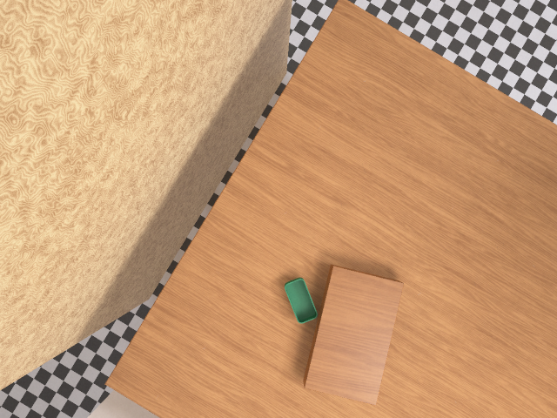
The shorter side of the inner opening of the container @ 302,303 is 4.0 centimetres.
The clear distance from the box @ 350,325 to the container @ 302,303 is 0.6 centimetres.
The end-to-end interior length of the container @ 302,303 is 8.3 centimetres.
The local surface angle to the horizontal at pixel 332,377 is 0 deg.
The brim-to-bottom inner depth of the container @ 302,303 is 2.1 centimetres.
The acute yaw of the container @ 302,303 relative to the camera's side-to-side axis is 68 deg.
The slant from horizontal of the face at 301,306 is 0 deg.
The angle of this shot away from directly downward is 2 deg.
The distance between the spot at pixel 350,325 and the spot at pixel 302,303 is 10.8 centimetres.
